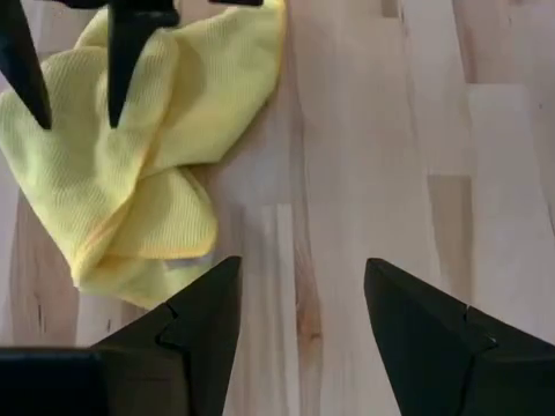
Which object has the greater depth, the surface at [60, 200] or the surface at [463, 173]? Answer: The surface at [463, 173]
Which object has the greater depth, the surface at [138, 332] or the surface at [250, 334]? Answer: The surface at [250, 334]
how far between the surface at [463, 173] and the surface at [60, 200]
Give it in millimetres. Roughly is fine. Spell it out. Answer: Two hundred fifty-one millimetres
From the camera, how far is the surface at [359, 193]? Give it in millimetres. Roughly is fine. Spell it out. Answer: Two hundred forty-five millimetres
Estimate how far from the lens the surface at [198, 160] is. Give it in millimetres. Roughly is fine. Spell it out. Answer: Two hundred thirty-five millimetres
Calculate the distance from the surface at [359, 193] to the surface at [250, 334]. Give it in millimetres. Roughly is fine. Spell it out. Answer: One hundred twelve millimetres
